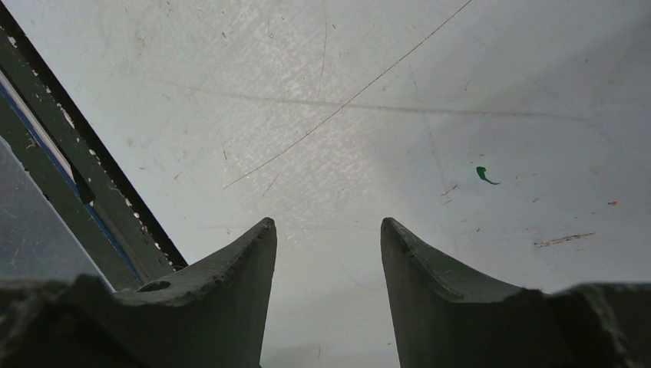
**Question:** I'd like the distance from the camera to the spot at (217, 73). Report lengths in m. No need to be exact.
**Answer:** 0.20m

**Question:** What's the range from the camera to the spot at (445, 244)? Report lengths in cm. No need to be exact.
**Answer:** 18cm

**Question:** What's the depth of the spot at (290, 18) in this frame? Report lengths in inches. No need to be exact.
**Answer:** 7in

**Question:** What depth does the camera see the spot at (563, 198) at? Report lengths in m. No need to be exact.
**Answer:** 0.15m

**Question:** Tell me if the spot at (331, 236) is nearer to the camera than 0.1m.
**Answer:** nope

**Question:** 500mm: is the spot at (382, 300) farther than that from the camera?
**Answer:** nope

